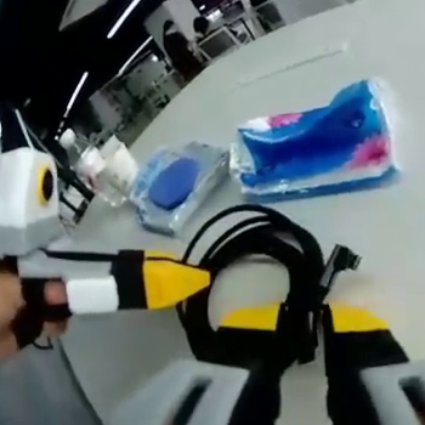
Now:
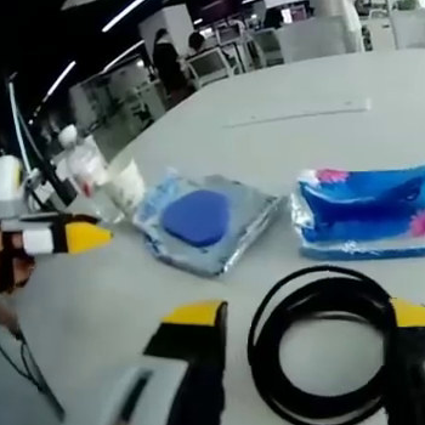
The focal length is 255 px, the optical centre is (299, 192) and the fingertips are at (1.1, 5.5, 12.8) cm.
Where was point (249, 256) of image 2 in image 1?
[204, 210]
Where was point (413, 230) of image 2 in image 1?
[355, 160]
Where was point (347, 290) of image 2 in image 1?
[265, 230]
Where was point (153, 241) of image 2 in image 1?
[140, 212]
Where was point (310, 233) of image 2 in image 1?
[251, 178]
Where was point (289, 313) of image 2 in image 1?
[216, 259]
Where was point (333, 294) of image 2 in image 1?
[252, 235]
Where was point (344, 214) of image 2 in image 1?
[286, 154]
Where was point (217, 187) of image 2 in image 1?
[192, 153]
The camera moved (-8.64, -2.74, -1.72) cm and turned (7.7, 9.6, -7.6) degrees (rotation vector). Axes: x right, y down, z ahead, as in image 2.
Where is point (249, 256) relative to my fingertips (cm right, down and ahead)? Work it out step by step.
In image 1: (204, 210)
Lens distortion: small
With the camera's turn undone = (204, 210) rotated by (-7.7, -9.6, 7.6) degrees = (145, 231)
Disparity in x = 145 - 249 = -104 px
Pixels from centre = 145 - 299 = -154 px
Depth = (focal length * move right - pixels from centre * move ahead) / disparity = (255 * (-8.64) - (-154) * (-1.72)) / (-104) = (-2203.2 - 264.88) / (-104) = -2468.08 / (-104) = 23.7 cm
Right of the camera ≈ -4.9 cm
Down from the camera ≈ 6.2 cm
From the fingertips = (right, down, depth) - fingertips = (-4.9, 6.2, 23.7) - (1.1, 5.5, 12.8) = (-6.0, 0.7, 10.9) cm
Between the fingers? no
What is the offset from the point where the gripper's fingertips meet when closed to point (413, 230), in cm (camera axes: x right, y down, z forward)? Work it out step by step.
In image 1: (355, 160)
Lens distortion: too large to triangulate
Depth by eye ≈ 20.1 cm
Right of the camera ≈ 9.7 cm
Down from the camera ≈ 3.3 cm
From the fingertips = (right, down, depth) - fingertips = (9.7, 3.3, 20.1) - (1.1, 5.5, 12.8) = (8.6, -2.2, 7.3) cm
Between the fingers? no
